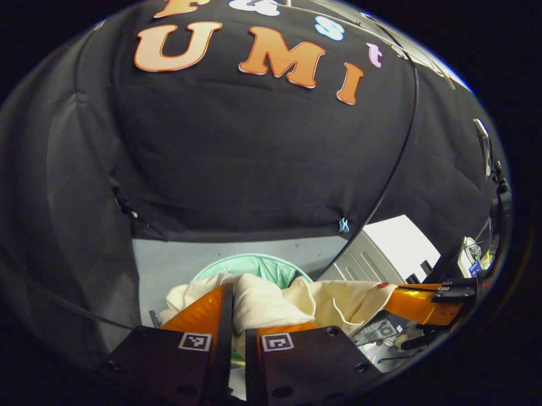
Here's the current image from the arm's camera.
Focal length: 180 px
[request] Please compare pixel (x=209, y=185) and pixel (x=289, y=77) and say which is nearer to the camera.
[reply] pixel (x=289, y=77)
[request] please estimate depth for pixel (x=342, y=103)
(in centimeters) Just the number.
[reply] 67.4
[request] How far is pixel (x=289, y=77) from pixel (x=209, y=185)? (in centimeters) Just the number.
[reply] 67.4
